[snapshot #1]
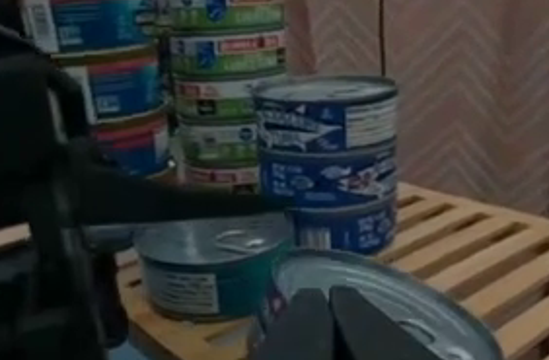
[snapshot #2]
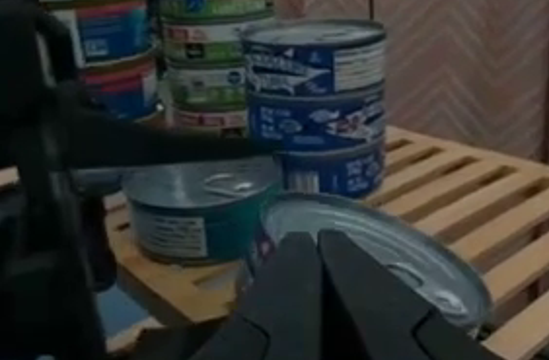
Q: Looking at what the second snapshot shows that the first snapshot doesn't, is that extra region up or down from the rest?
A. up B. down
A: B
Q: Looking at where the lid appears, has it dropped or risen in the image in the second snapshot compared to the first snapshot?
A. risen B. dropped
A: A
